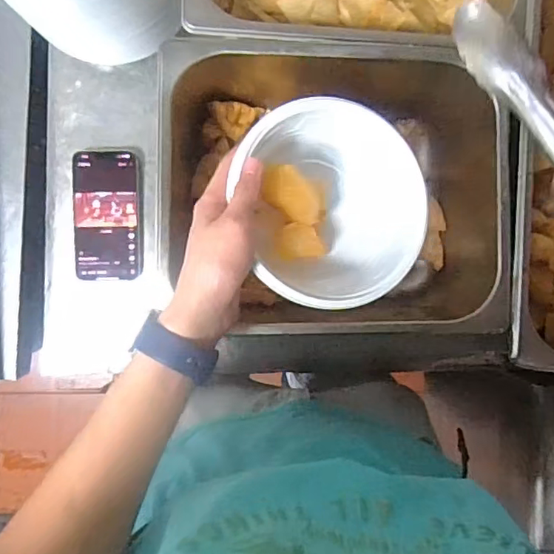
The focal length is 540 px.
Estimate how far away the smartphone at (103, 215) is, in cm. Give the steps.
Opposite edges: (105, 150), (109, 279)
Real size across the view ≈ 14.0 cm
Apparent size = √((109 - 105)² + (279 - 150)²) = 129 px
Depth = focal length · real size / apparent size = 540 · 14.0 / 129 = 58.6 cm
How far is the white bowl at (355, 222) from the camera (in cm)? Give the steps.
Opposite edges: (327, 97), (327, 310)
Real size across the view ≈ 18.1 cm
Apparent size = 310 - 97 = 213 px
Depth = focal length · real size / apparent size = 540 · 18.1 / 213 = 45.9 cm
